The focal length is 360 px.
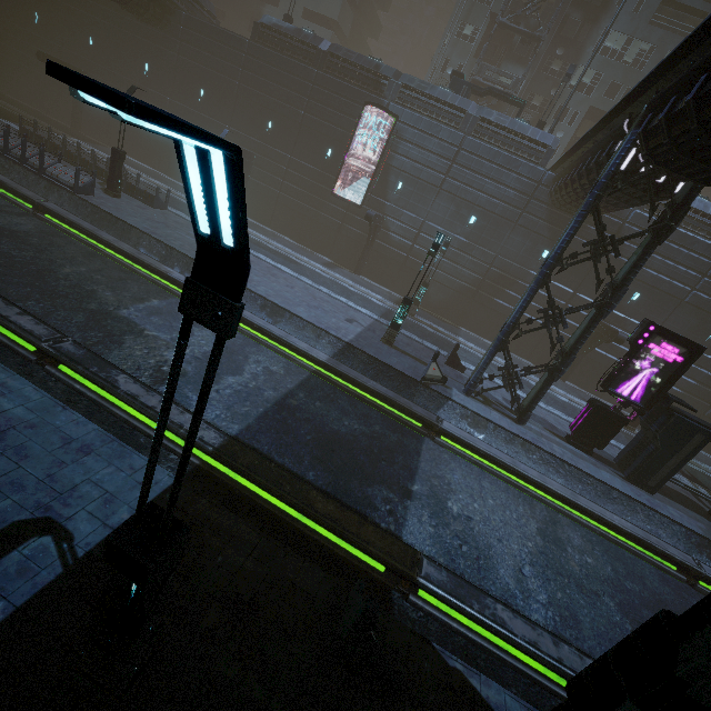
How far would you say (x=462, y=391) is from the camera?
52.8 feet

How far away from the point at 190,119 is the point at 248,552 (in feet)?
117

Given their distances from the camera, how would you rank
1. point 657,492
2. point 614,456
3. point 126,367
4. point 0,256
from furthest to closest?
point 614,456 > point 657,492 > point 0,256 > point 126,367

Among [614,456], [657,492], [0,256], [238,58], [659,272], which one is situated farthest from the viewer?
[238,58]

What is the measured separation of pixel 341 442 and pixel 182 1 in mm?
36647

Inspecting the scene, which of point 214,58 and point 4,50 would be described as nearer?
point 214,58

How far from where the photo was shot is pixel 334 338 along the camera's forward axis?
51.8ft

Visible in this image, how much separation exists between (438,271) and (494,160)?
27.0 feet

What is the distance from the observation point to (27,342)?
9.02 m

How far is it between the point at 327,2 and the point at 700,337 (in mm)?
45788

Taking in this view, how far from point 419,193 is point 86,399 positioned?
82.2 feet

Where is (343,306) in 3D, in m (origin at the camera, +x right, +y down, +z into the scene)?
(-0.66, -2.80, 20.11)

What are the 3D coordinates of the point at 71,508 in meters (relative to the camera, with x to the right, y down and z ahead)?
(-4.28, 2.30, 5.36)

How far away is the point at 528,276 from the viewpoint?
25.9 meters

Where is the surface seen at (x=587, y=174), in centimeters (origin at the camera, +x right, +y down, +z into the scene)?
(1053, -820, 1616)

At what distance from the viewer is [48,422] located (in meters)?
6.41

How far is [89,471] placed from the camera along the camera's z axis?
19.5 feet

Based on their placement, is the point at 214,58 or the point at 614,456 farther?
the point at 214,58

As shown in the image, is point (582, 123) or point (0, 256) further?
point (582, 123)

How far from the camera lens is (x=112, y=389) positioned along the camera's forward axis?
8242mm

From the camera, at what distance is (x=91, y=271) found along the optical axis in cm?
1398

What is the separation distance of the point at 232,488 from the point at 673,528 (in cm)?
1660

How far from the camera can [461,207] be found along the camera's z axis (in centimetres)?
2608
